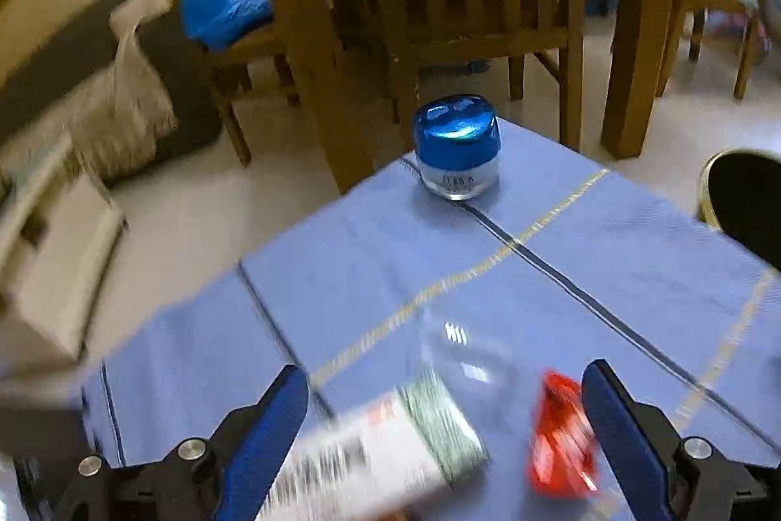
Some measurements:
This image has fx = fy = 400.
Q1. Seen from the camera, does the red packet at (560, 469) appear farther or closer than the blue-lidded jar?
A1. Closer

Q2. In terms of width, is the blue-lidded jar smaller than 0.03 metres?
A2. No

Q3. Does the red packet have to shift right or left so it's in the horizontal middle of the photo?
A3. Left

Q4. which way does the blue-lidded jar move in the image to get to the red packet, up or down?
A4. Down

